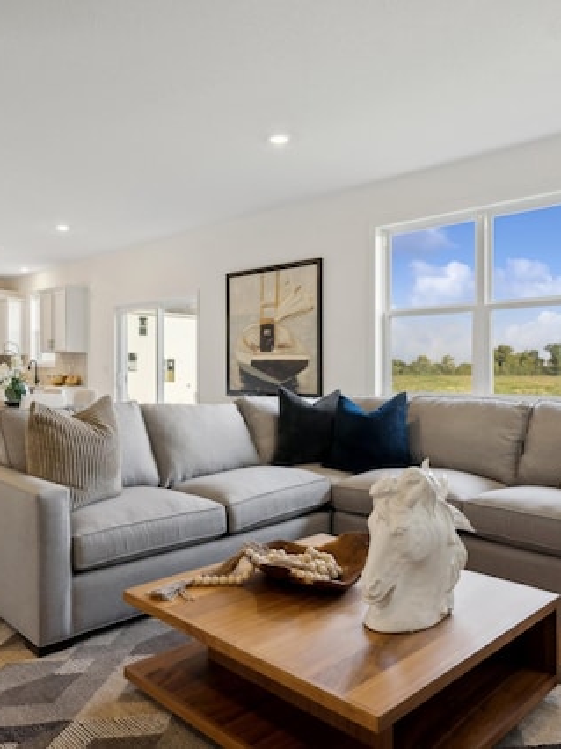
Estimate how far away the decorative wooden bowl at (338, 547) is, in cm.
207.0
